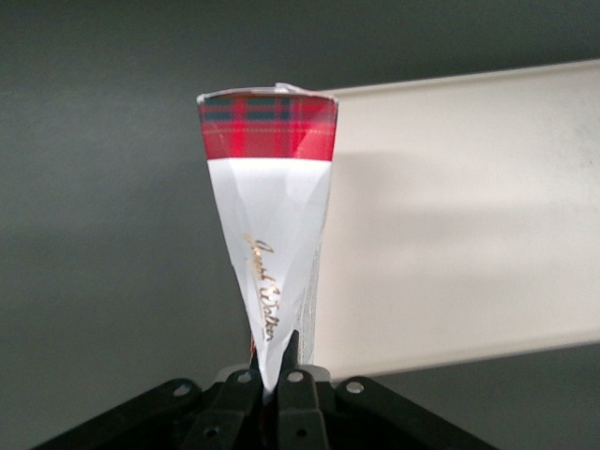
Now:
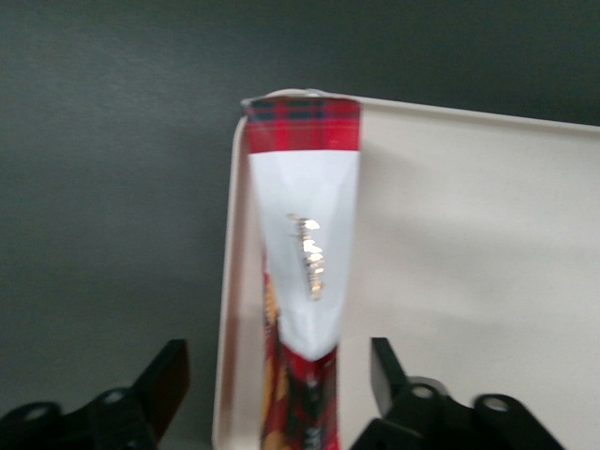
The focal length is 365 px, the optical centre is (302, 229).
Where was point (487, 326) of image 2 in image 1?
[433, 234]
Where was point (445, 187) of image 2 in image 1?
[377, 142]
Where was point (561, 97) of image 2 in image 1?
[440, 60]
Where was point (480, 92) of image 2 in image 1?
[384, 69]
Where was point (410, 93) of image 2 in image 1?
[335, 82]
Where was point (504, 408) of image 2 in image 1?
on the gripper
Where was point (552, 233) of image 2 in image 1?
[461, 156]
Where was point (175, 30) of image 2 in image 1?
[165, 78]
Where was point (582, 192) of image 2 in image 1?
[474, 122]
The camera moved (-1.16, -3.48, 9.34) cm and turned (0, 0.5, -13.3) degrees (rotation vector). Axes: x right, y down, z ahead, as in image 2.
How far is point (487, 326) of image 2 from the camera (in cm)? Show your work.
Match in image 1: (433, 234)
Lens distortion: small
With the camera's turn undone = (433, 234) rotated by (0, -0.5, 13.3) degrees = (425, 264)
Disparity in x = 425 - 487 = -62 px
Pixels from centre = 425 - 302 = 123 px
Depth = (focal length * move right - pixels from centre * move ahead) / disparity = (365 * (-1.16) - 123 * 9.34) / (-62) = (-423.4 - 1148.82) / (-62) = -1572.22 / (-62) = 25.4 cm
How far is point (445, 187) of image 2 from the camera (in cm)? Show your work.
Match in image 1: (377, 142)
Lens distortion: small
With the camera's turn undone = (377, 142) rotated by (0, -0.5, 13.3) degrees = (392, 161)
Disparity in x = 392 - 445 = -53 px
Pixels from centre = 392 - 302 = 90 px
Depth = (focal length * move right - pixels from centre * move ahead) / disparity = (365 * (-1.16) - 90 * 9.34) / (-53) = (-423.4 - 840.6) / (-53) = -1264 / (-53) = 23.8 cm
